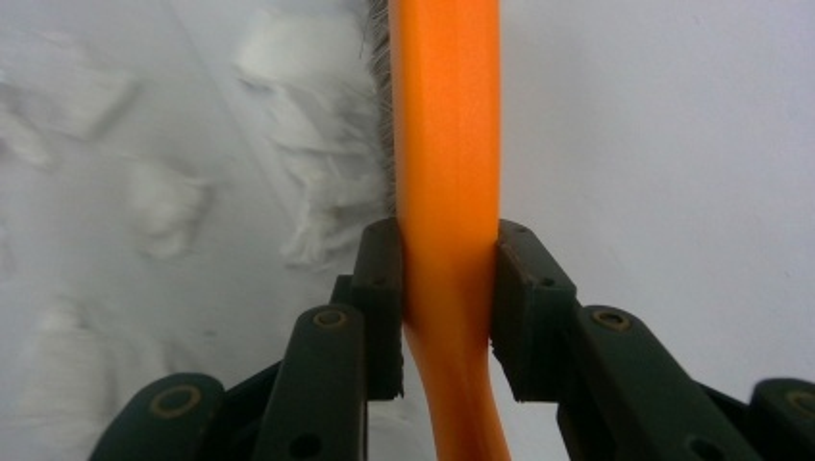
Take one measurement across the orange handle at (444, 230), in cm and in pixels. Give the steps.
True span ≈ 2.1 cm
Opposite edges: (401, 231), (495, 229)
Span in pixels = sqrt((495 - 401)^2 + (231 - 229)^2) = 94 px
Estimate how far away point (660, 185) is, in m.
0.18
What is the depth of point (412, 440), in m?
0.16
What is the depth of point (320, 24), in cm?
17.0
